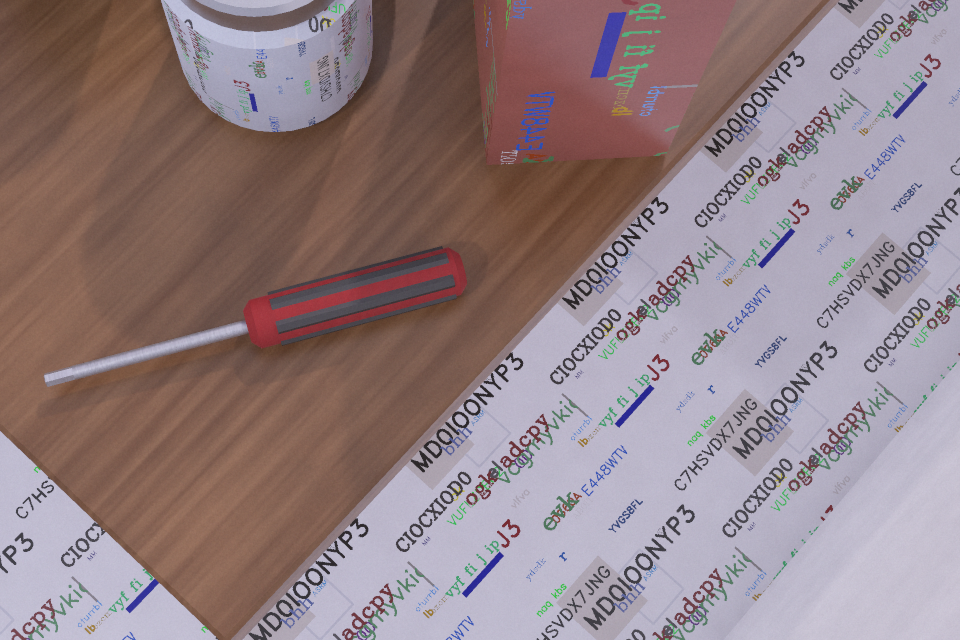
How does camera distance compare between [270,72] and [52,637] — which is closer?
[270,72]

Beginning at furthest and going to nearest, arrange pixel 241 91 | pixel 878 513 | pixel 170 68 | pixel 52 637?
pixel 52 637
pixel 878 513
pixel 170 68
pixel 241 91

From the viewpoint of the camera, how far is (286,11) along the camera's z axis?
0.50m

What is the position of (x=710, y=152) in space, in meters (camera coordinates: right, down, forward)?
(0.218, -0.159, 1.499)

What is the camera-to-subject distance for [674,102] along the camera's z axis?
0.55 m

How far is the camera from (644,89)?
0.54 metres

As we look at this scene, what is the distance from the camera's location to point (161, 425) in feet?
1.84

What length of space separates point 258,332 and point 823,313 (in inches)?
38.98

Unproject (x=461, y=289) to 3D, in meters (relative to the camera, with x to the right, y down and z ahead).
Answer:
(-0.007, -0.011, 0.567)

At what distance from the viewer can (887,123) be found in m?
1.52

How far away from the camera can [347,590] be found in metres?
1.38

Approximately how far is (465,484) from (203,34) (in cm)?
92.2

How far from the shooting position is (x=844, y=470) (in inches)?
56.11

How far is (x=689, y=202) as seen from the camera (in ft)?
4.87

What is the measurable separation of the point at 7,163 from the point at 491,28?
18.9cm

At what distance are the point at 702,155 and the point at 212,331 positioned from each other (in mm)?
999

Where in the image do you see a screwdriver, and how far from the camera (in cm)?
(314, 308), 55.7 cm

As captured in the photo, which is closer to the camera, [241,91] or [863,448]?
[241,91]
